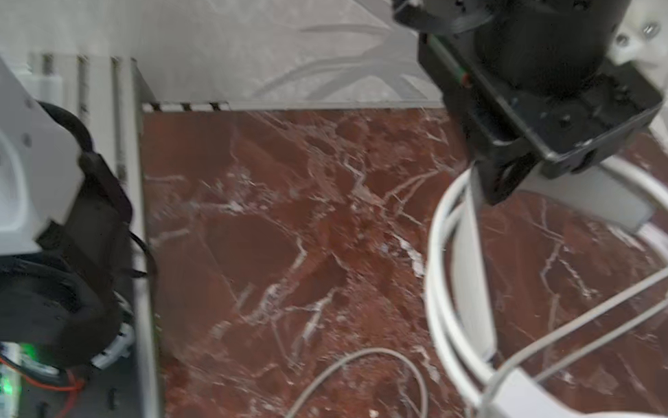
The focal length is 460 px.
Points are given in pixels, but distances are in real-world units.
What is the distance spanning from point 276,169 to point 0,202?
0.292m

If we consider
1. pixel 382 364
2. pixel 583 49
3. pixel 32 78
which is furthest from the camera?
pixel 32 78

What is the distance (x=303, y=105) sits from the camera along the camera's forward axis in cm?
60.0

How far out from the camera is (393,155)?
56.4 centimetres

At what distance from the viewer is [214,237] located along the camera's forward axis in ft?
1.525

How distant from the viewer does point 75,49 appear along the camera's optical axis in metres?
0.591

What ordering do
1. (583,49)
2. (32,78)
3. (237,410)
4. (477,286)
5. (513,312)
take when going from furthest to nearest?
(32,78), (513,312), (237,410), (477,286), (583,49)

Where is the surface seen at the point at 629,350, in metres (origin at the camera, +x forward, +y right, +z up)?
(0.422, 0.310, -0.137)

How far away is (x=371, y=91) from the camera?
0.695 meters

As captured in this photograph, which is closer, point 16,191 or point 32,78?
point 16,191

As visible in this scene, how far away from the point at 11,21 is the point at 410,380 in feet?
1.672

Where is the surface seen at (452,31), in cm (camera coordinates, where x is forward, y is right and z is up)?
(18.0, 4.6, 6.1)

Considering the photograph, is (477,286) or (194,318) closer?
(477,286)

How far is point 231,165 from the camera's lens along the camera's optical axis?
523mm

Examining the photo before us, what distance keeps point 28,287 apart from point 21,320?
0.032m

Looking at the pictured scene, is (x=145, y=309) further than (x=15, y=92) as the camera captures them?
Yes

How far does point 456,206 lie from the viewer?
0.243 m

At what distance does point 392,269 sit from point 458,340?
26.7cm

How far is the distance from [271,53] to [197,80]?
0.308ft

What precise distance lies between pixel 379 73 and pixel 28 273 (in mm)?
498

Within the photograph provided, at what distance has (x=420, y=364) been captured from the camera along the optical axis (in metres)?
0.398

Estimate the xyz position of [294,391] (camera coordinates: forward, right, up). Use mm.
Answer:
(376, -31, -140)

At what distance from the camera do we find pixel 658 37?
0.687 feet
